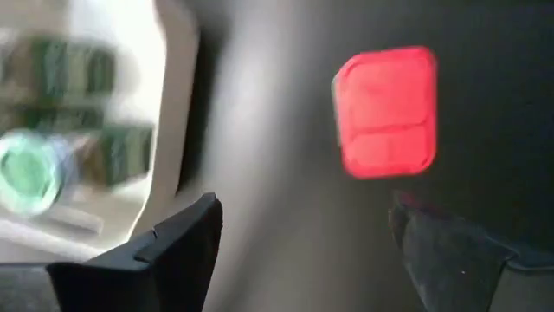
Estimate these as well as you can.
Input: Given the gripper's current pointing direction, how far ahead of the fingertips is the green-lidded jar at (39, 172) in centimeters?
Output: Estimated 4.3 centimeters.
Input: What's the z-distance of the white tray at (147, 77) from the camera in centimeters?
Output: It's about 24.2 centimeters away.
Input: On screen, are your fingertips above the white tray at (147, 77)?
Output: No.
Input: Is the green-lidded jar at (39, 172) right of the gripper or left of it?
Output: That's left.
